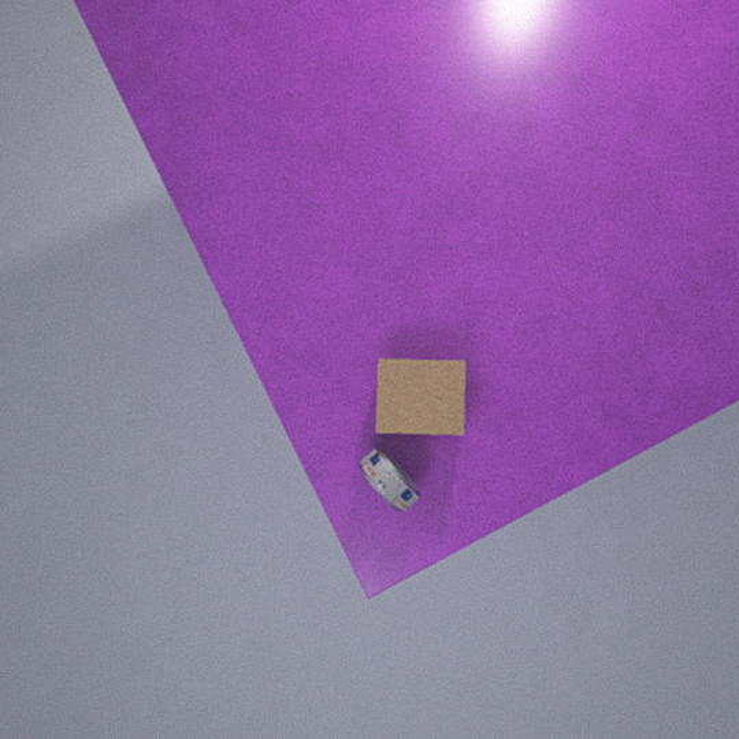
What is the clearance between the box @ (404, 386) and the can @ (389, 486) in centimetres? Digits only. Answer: 1.9
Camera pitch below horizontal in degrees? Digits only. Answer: 82
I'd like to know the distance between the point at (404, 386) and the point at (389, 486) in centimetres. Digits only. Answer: 12.6
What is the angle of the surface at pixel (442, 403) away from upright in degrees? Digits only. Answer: 90
